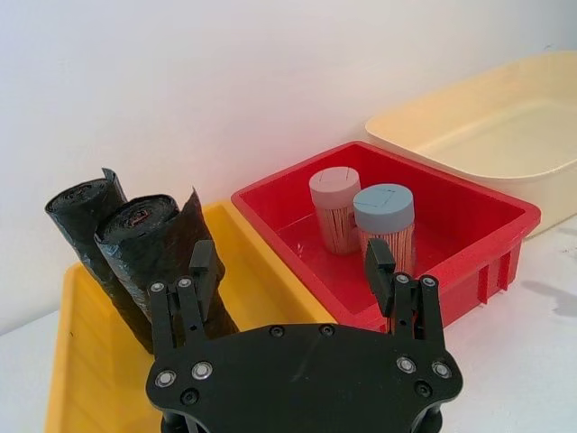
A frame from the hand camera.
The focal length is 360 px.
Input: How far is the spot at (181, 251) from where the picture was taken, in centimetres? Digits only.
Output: 20.2
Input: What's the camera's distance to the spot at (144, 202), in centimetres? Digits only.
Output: 21.9
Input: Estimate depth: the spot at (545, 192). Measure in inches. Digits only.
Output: 13.6
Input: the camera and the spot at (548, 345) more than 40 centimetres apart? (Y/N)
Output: N
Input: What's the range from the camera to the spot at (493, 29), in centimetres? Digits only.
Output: 58.3
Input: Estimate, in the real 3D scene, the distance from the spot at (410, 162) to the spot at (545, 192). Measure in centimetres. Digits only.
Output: 13.6
